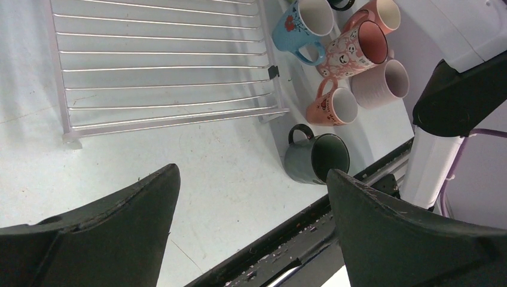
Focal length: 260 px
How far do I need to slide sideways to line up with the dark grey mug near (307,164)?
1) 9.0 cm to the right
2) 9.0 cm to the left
1
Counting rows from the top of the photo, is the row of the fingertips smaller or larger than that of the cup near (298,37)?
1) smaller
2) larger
2
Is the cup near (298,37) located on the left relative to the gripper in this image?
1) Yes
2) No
2
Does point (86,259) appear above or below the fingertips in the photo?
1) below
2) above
1
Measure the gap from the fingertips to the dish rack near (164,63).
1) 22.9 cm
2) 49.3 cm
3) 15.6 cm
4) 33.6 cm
4
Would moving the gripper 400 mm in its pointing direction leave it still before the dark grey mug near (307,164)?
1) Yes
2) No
2
